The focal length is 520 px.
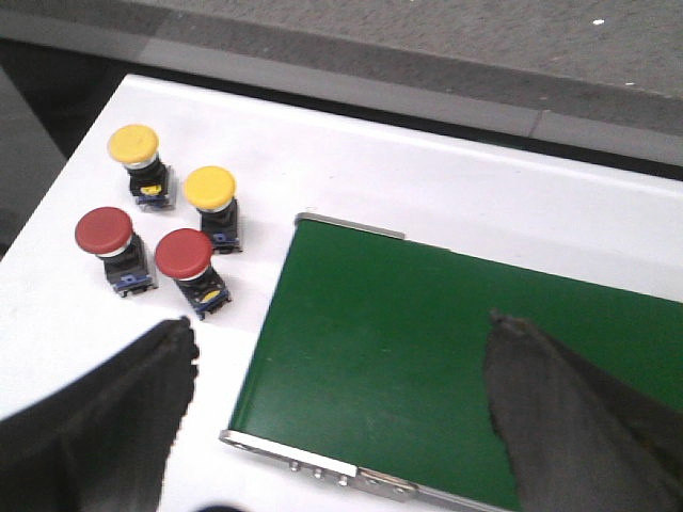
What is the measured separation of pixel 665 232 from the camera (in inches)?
17.62

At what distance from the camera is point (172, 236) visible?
1.178 ft

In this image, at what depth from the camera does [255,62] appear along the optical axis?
496 millimetres

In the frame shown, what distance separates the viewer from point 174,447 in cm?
35.8

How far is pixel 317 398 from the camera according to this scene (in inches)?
12.18

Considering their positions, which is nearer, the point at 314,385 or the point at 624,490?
the point at 624,490

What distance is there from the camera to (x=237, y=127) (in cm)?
51.1

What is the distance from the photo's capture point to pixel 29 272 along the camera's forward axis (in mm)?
426

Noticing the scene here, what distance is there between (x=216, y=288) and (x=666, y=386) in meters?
0.29

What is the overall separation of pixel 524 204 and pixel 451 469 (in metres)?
0.25

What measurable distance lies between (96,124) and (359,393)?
1.239 feet

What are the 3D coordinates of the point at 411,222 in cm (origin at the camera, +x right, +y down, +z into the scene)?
(6.0, -0.9, 45.2)

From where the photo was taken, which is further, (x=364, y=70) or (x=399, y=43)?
(x=364, y=70)

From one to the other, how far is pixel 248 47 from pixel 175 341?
42.2 cm

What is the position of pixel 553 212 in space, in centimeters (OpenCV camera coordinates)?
(18.3, -1.7, 45.8)

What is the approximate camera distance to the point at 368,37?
17.33 inches

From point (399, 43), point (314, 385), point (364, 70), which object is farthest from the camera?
point (364, 70)

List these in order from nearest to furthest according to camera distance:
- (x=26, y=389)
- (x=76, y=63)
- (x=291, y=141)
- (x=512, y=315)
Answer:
(x=512, y=315), (x=26, y=389), (x=291, y=141), (x=76, y=63)

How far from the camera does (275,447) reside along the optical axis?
29.4 centimetres

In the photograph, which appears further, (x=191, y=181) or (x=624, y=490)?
(x=191, y=181)

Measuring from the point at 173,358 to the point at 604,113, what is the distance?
1.408 feet

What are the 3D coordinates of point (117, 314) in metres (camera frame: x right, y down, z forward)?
(-0.173, 0.063, 0.407)

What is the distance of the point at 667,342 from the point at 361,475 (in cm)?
20.5
